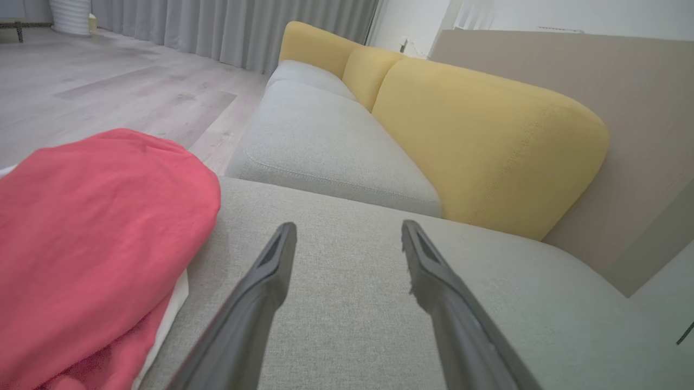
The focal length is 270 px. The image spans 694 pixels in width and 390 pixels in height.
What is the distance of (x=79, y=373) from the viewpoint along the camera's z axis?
0.143m

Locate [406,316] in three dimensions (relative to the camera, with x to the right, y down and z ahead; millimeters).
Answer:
(62, 114, 278)

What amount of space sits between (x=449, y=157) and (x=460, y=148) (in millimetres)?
46

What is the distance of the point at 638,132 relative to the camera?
2.064 ft

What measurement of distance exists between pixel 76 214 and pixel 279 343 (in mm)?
174

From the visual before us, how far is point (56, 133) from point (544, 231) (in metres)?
1.756

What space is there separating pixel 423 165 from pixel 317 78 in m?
1.296

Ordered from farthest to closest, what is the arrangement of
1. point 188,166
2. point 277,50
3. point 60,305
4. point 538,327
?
point 277,50, point 538,327, point 188,166, point 60,305

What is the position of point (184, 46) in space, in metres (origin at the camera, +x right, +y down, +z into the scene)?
(-1.890, -1.877, 2.992)

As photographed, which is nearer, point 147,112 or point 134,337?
point 134,337

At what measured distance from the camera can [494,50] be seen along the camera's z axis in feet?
3.857

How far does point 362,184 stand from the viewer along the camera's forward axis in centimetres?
64.1

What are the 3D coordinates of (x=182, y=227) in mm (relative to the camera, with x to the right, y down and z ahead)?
(-135, 17, 215)

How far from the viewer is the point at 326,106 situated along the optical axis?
108.4 cm

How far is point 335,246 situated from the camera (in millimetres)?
337

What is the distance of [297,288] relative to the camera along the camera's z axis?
264 mm

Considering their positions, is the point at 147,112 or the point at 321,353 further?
the point at 147,112

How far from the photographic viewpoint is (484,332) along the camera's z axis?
2.37 inches

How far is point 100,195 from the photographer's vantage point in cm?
19.0

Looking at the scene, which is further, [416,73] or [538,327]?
[416,73]

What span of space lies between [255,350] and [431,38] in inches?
82.67

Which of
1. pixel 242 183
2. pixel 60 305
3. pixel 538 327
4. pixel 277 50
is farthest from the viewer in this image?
pixel 277 50

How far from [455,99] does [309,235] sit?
0.757 meters
